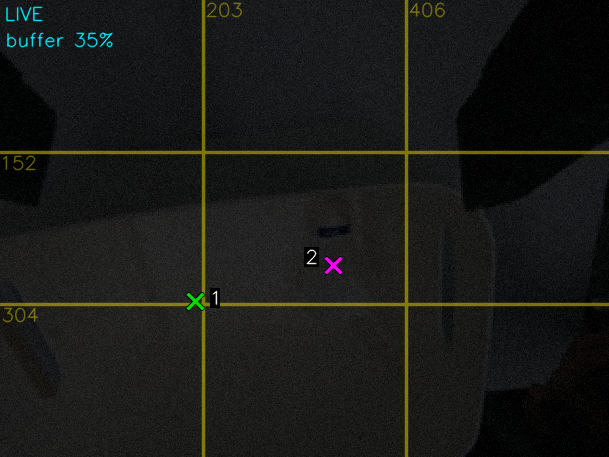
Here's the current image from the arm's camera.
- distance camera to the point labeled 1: 35.1 cm.
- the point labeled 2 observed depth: 29.5 cm.
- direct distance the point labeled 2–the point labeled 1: 13.2 cm.
